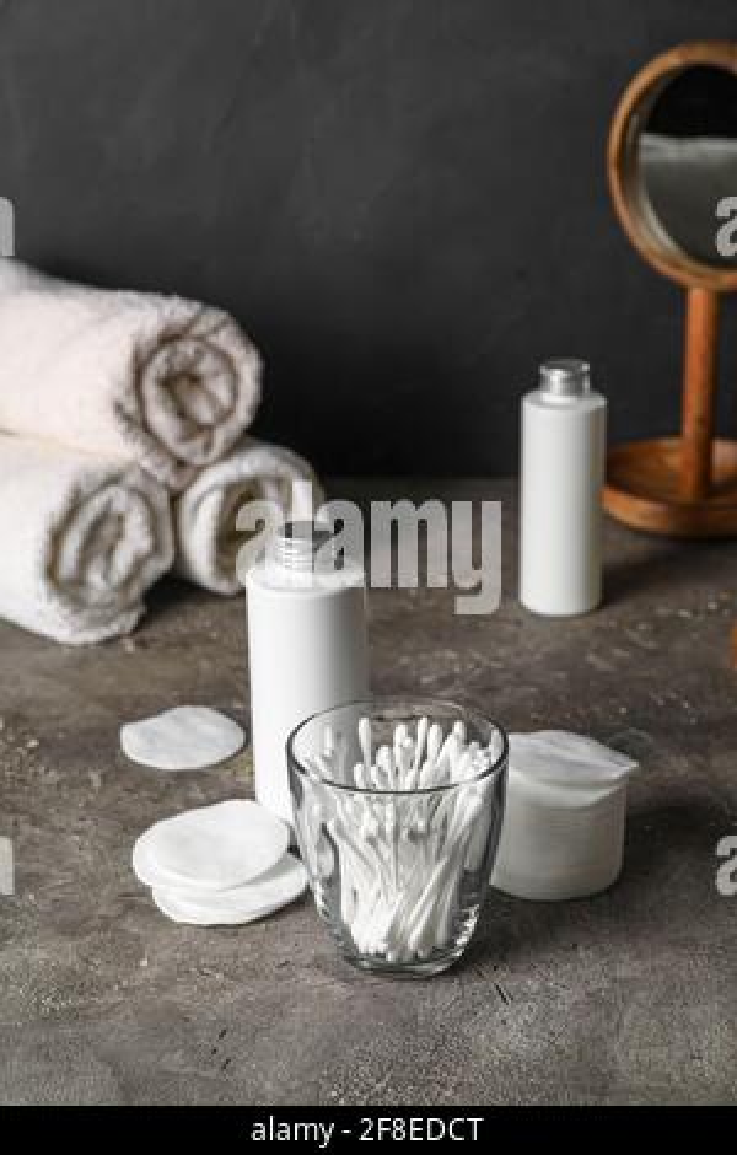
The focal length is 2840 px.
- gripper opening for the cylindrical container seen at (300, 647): 4.6 centimetres
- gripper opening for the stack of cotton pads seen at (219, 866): 6.5 centimetres
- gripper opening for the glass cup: 7.2 centimetres
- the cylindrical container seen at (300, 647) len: 11.1 centimetres
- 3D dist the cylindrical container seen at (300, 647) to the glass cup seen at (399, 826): 12.5 centimetres
